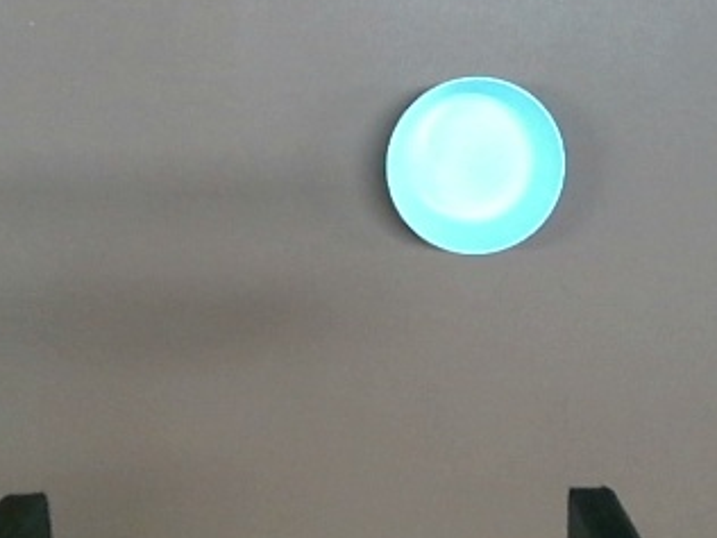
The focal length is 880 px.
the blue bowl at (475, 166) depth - 59.9 cm.
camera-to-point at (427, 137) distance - 59.3 cm.
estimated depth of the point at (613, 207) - 62.7 cm.
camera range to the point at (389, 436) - 67.5 cm.
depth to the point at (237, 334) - 65.7 cm.
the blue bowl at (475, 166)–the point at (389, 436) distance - 21.7 cm.
